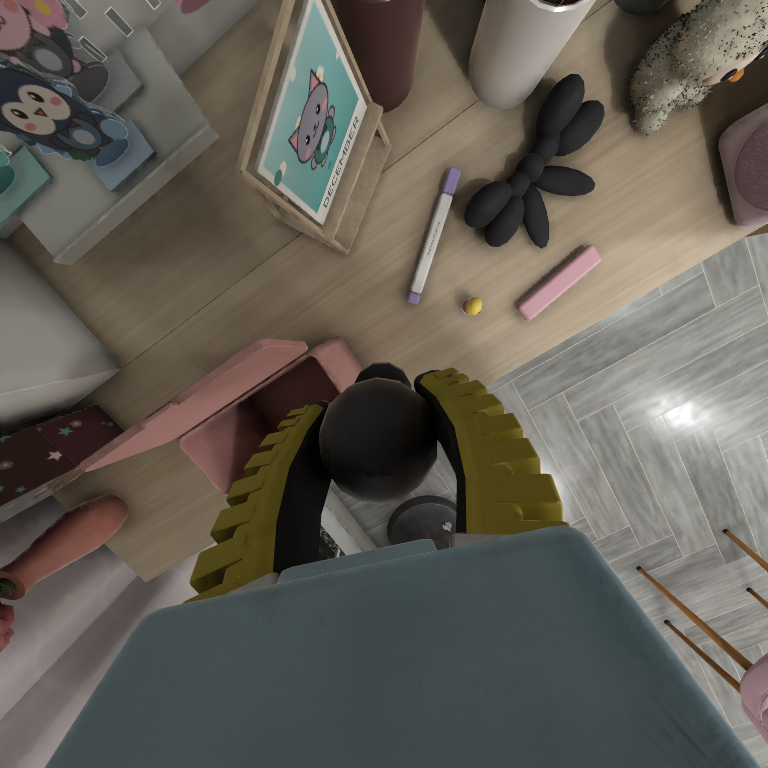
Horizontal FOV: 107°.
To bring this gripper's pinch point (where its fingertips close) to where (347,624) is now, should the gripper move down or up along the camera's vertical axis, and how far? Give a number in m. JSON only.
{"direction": "down", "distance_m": 0.018}

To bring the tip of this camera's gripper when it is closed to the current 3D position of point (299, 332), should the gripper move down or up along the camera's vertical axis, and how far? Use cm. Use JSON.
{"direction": "up", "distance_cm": 7.9}

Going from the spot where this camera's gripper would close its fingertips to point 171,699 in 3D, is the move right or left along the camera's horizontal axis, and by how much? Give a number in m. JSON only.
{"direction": "left", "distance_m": 0.026}

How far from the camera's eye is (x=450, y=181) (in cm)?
29.0

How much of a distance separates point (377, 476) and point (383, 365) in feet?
0.32

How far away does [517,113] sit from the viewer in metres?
0.28

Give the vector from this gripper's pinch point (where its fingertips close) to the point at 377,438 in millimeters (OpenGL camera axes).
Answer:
(0, -3, 44)

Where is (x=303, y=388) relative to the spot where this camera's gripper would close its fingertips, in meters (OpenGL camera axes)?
(-0.100, 0.010, -0.221)

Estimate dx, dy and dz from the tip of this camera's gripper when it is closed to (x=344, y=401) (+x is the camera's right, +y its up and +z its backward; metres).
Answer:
(-0.012, 0.009, 0.031)

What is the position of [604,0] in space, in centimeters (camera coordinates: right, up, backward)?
(20.5, 35.6, -26.2)

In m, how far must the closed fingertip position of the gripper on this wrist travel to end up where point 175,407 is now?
0.12

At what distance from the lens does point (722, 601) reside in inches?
54.68

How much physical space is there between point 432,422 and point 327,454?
0.04 metres

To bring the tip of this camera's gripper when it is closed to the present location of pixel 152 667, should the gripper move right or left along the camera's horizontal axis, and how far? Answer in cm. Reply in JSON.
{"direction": "left", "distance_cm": 3.2}

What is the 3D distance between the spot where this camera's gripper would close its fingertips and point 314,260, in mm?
254

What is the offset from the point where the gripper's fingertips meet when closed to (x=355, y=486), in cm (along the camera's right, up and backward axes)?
(-0.7, -2.0, 4.1)

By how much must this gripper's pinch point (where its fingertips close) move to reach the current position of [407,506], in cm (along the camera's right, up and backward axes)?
(10.6, -52.2, -110.0)

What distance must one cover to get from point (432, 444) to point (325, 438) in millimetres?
41

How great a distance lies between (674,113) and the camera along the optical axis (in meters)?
0.28

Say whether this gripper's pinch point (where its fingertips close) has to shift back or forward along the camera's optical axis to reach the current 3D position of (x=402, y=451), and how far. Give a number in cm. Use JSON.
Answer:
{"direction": "back", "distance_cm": 4.3}
